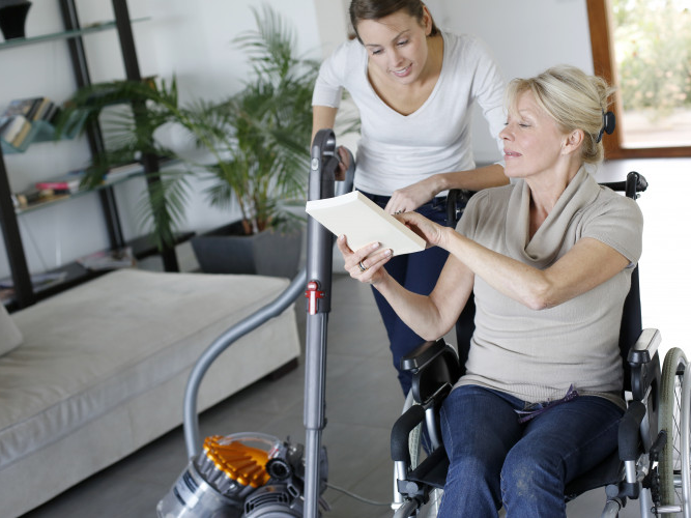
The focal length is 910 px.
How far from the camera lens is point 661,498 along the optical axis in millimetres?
1602

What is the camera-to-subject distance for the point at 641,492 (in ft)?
5.16

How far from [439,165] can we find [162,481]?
132 cm

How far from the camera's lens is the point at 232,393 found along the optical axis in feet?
10.6

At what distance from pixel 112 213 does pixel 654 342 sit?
3.53 m

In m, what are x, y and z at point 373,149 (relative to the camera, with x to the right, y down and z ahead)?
(0.07, -0.27, 2.27)

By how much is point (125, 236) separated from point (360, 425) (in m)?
2.37

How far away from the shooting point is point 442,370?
187cm

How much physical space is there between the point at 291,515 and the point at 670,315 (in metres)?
1.88

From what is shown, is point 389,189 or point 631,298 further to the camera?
point 389,189

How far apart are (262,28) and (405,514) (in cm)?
326

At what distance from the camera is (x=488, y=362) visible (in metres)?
1.81

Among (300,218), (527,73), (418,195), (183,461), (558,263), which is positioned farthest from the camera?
(527,73)

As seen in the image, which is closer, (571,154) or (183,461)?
(571,154)

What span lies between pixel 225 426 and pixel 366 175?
46.5 inches

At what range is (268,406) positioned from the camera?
125 inches

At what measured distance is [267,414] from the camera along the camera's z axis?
310 centimetres

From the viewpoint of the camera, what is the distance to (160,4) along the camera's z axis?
488 cm

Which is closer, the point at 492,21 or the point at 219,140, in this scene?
the point at 219,140

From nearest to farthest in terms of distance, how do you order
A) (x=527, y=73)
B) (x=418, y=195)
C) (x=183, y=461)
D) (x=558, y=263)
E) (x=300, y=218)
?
(x=558, y=263) → (x=418, y=195) → (x=183, y=461) → (x=300, y=218) → (x=527, y=73)

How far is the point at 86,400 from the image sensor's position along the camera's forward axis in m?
2.71

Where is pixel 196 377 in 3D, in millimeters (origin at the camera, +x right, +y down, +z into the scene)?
(-397, 316, 2423)

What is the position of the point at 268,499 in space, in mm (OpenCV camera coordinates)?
(-177, 555, 2093)
